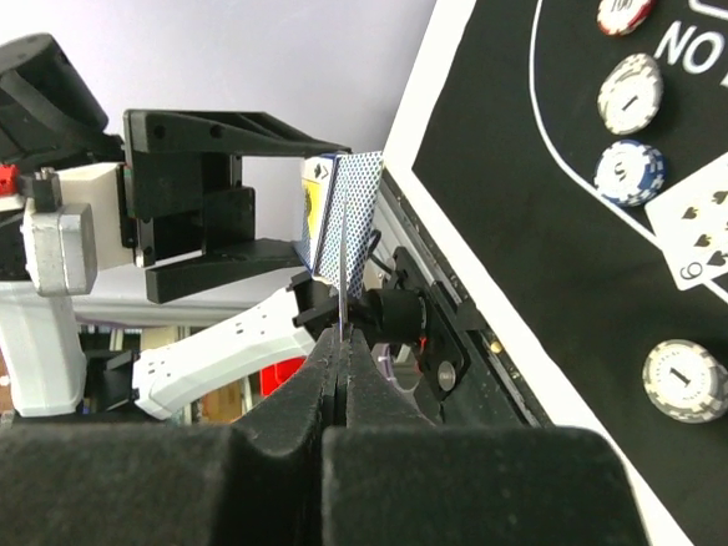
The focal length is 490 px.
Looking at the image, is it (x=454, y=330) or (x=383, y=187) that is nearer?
(x=454, y=330)

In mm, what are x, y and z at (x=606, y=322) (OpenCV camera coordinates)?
(170, 35, 342)

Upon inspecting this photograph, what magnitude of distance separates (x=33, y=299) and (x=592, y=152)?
0.45m

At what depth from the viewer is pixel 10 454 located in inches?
1.30

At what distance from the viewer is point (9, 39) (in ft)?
1.75

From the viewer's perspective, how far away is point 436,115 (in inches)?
22.48

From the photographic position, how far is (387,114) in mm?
716

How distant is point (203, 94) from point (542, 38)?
418mm

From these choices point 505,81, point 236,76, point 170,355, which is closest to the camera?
point 505,81

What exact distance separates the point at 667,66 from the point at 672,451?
242mm

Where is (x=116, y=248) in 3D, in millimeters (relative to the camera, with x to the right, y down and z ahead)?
(-141, -14, 278)

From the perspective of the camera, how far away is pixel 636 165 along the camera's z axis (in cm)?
30.5

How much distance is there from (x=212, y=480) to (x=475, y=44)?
55.2 cm

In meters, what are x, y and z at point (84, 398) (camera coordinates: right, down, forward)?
(-0.289, 0.129, 0.502)

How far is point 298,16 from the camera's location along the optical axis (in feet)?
1.97

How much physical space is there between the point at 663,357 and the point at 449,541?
0.973 ft

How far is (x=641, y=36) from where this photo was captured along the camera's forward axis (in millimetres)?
328

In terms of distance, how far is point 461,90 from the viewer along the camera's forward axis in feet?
1.73

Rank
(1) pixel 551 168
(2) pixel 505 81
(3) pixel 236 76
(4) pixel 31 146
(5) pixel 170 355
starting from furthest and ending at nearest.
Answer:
(3) pixel 236 76 → (5) pixel 170 355 → (2) pixel 505 81 → (1) pixel 551 168 → (4) pixel 31 146

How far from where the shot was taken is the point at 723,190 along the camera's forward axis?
275 mm

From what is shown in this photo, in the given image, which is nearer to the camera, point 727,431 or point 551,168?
point 727,431

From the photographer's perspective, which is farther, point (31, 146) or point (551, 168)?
point (551, 168)

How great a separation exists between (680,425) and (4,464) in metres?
0.34
